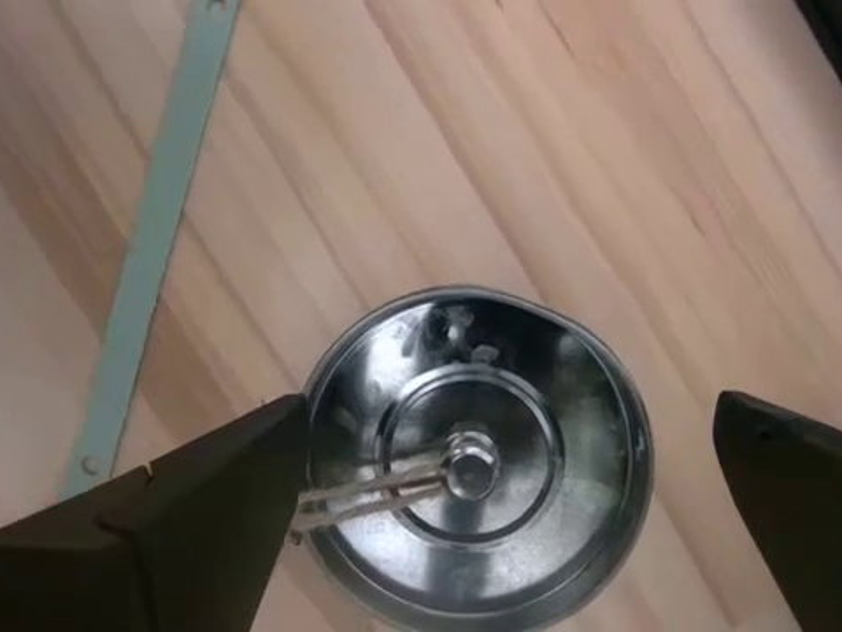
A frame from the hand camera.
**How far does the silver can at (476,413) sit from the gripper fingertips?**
0.8 cm.

